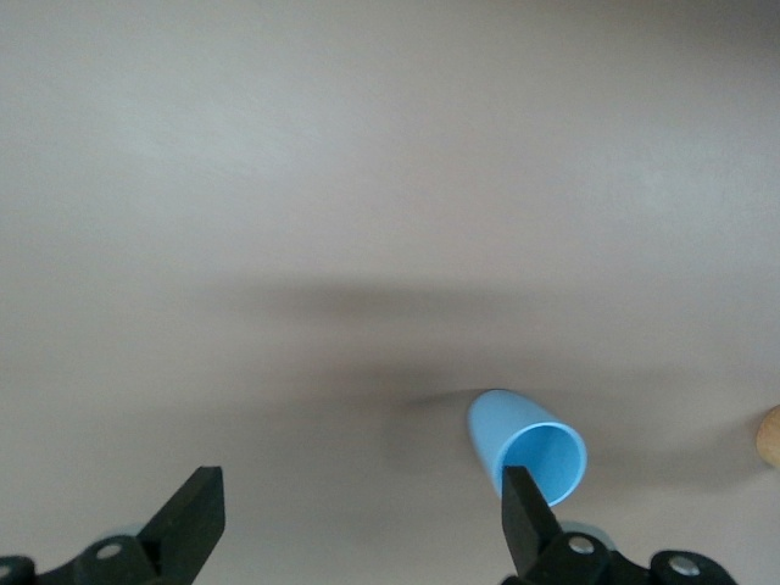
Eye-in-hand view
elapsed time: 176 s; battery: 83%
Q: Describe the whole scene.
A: A light blue cup lies on its side on a plain, pale surface, with its open end towards the camera. Two black gripper fingers reach in from the bottom edge, one of them overlapping the cup. Part of a rounded, tan object shows at the right edge, and soft shadows fall across the surface.
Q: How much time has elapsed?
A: 176 s
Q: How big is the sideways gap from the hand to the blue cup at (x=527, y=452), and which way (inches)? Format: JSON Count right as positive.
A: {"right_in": 5.0}
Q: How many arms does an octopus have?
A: Eight
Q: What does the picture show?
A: It shows a light blue cup lying on a pale surface near two black gripper fingers, with part of a tan object at the right edge.
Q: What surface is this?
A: It is a smooth, plain, light greyish-beige surface.
